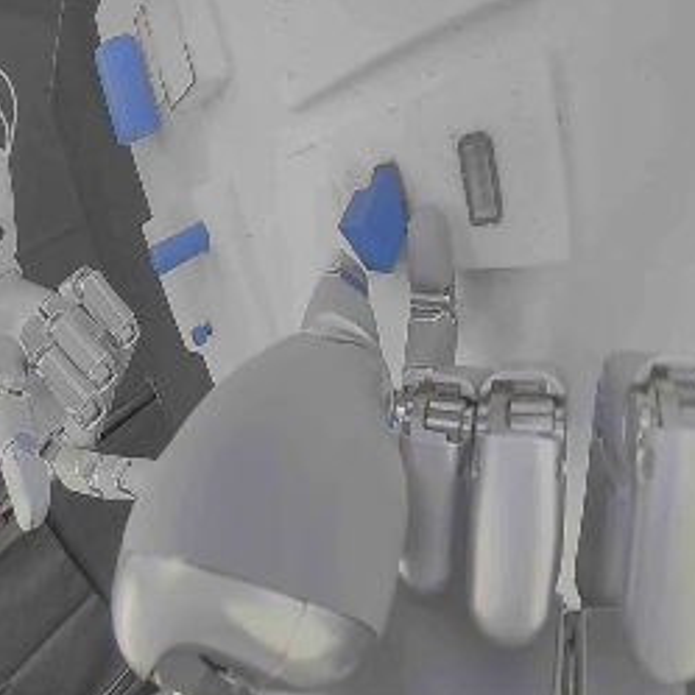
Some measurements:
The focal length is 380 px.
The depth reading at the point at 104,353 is 8 inches.
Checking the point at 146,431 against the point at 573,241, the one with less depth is the point at 573,241.
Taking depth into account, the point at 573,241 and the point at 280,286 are 6 inches apart.
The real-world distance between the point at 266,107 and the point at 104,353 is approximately 6 inches.
